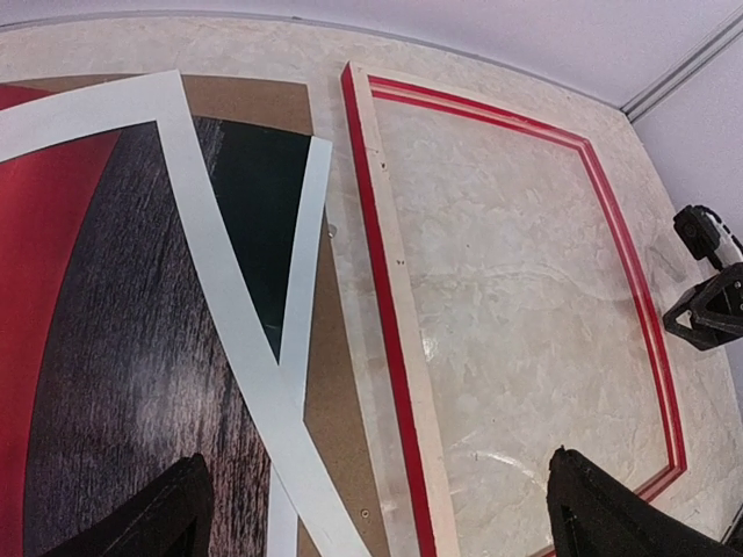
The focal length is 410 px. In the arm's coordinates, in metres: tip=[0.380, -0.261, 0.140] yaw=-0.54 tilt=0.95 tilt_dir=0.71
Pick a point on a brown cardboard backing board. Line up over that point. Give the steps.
Brown cardboard backing board: pixel (276, 105)
Where the gripper would land: (282, 468)
Offset right in the picture ≈ -0.025 m
Offset up in the picture ≈ 0.251 m
Picture right, in the arm's axes = (cos(yaw), sin(yaw)) = (cos(-0.54), sin(-0.54)) = (0.858, -0.514)
Picture up, in the arm's axes = (-sin(yaw), cos(yaw)) = (0.514, 0.858)
Move = offset right * picture right + offset up * picture up = -0.025 * (0.858, -0.514) + 0.251 * (0.514, 0.858) = (0.108, 0.228) m
Target = tip + move = (0.380, -0.261) + (0.108, 0.228) = (0.488, -0.033) m
Length of the move = sqrt(0.108^2 + 0.228^2) = 0.252 m
Lined up before the move (within 0.02 m)? 0.252 >= 0.02, so no
